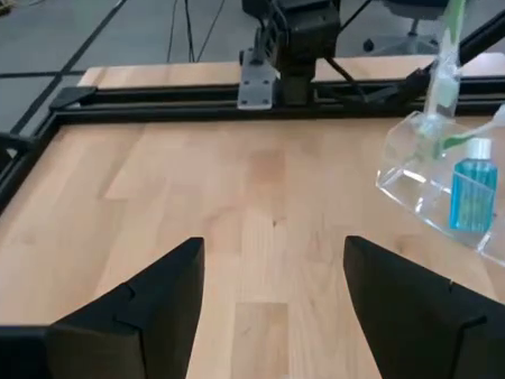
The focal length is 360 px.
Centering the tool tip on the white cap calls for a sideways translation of 21.6 cm to the right.
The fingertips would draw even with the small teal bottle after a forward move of 22.4 cm.
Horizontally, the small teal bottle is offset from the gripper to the right.
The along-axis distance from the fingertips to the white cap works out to 23.8 cm.
